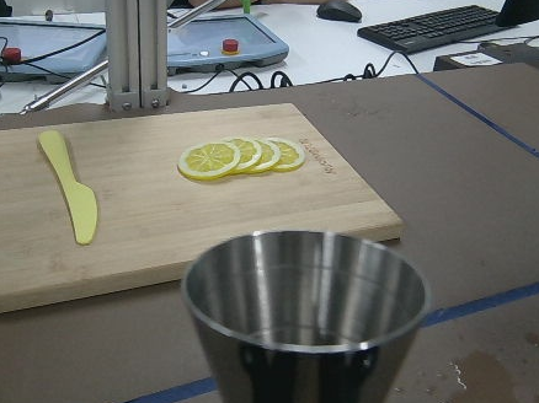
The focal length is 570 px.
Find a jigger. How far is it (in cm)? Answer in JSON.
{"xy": [308, 316], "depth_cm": 15.8}
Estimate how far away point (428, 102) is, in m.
0.738
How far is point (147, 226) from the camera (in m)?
0.452
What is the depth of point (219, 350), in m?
0.116
